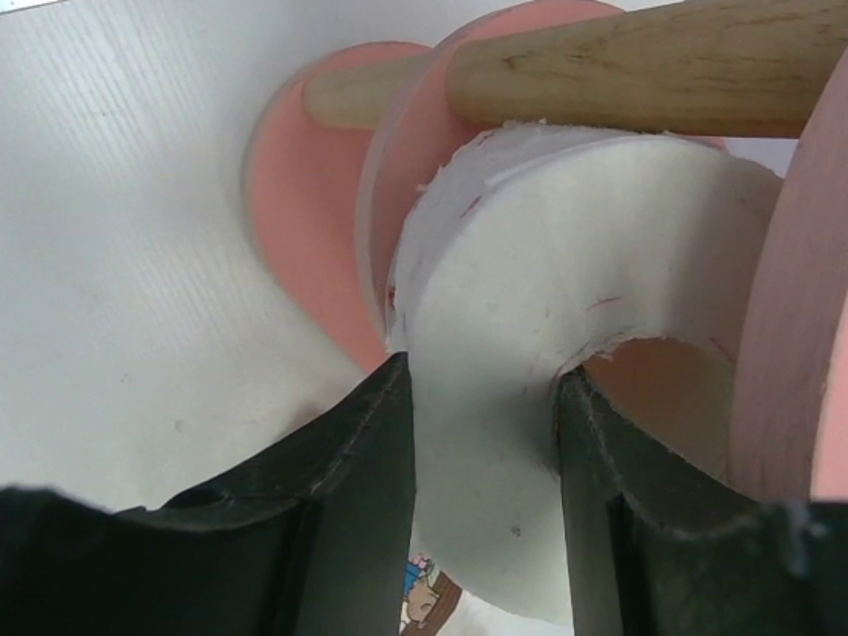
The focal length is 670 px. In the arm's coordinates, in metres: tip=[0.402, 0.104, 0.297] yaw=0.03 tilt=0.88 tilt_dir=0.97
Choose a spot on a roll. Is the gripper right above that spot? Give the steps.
Roll: at (585, 231)
Spot straight below the gripper: (488, 369)
Error right in the image ≈ 0.014 m
Error up in the image ≈ 0.032 m
Image right, in the arm's axes = (cos(yaw), sin(yaw)) = (cos(0.03), sin(0.03)) = (1.000, 0.030)
Image up, in the arm's axes = (-sin(yaw), cos(yaw)) = (-0.030, 1.000)
Move = error right · image right + error up · image up = 0.014 · (1.000, 0.030) + 0.032 · (-0.030, 1.000) = (0.013, 0.032) m
Goal = tip + move = (0.402, 0.104) + (0.013, 0.032) = (0.415, 0.136) m
Distance to move = √(0.013² + 0.032²) = 0.035 m
Lined up (within 0.02 m)? 0.035 ≥ 0.02, so no
